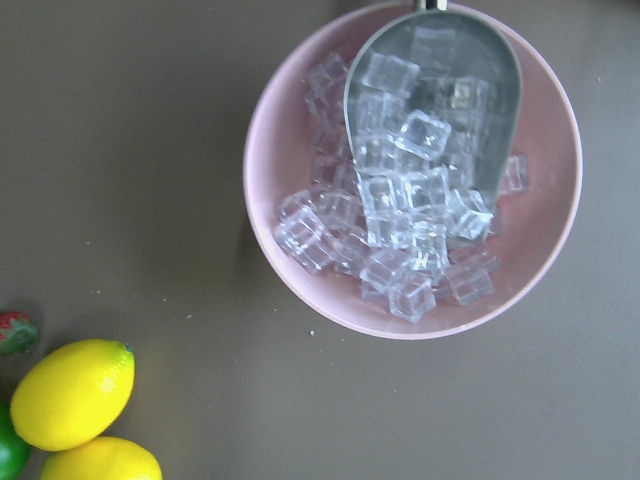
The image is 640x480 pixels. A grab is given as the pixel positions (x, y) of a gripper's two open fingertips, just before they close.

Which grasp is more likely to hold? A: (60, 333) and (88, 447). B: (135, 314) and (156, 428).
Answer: A

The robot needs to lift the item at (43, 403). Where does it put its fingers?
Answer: [[39, 343], [121, 433]]

